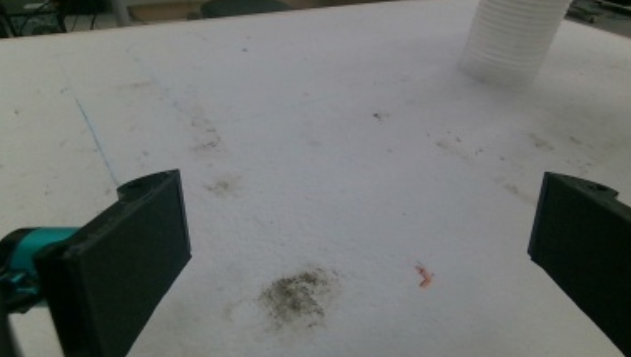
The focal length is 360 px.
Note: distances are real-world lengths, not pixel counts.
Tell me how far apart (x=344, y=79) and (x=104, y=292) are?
0.272m

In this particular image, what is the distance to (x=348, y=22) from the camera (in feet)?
1.450

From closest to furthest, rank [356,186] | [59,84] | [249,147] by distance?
[356,186]
[249,147]
[59,84]

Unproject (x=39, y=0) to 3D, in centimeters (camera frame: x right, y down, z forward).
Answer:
(-98.2, -63.3, 131.3)

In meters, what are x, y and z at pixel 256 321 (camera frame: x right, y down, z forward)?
(-0.021, 0.052, 0.132)

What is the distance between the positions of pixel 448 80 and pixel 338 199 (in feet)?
0.661

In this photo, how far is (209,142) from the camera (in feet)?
0.718

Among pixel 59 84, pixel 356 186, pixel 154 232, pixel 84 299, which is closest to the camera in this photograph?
pixel 84 299

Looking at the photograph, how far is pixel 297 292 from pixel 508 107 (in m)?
0.246

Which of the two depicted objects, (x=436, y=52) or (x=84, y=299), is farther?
(x=436, y=52)

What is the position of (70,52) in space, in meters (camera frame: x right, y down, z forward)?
(-0.202, -0.105, 0.304)

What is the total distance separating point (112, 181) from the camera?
0.185 metres

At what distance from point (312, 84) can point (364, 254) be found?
0.176 meters

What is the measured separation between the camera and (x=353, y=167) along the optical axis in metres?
0.211

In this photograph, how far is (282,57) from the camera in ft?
1.099

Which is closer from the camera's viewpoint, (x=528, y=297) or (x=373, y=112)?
(x=528, y=297)

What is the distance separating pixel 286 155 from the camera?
215 mm

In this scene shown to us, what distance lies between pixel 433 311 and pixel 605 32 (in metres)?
0.616

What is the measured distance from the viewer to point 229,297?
0.456ft

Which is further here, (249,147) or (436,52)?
(436,52)

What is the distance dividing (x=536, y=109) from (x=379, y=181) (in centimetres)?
18.4

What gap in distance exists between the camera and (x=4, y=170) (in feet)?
0.605

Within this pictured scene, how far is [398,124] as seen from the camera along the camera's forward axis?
25.6 centimetres
